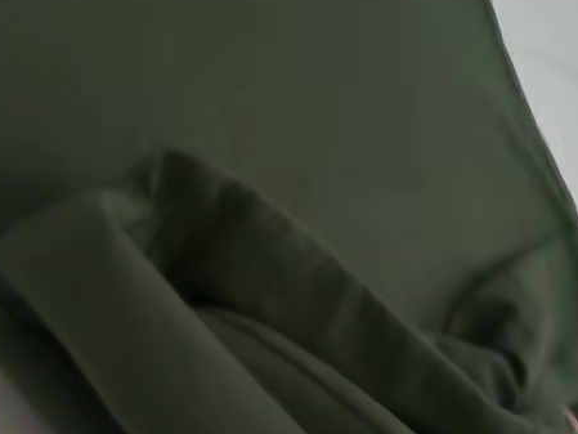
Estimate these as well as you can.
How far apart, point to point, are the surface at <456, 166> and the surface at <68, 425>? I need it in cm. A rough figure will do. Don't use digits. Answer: thirty-two centimetres
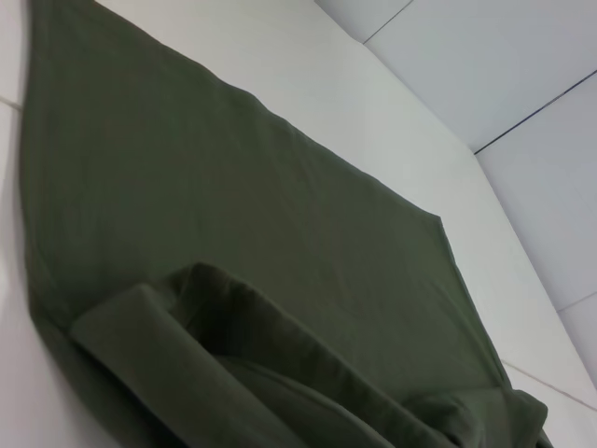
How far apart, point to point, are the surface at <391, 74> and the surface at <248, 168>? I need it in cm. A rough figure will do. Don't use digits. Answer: sixty-five centimetres
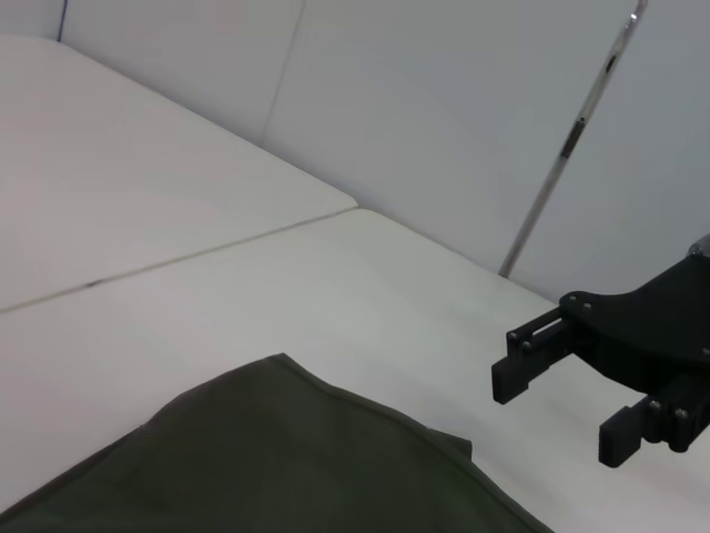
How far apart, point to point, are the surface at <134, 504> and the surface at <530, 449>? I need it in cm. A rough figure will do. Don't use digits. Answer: thirty centimetres
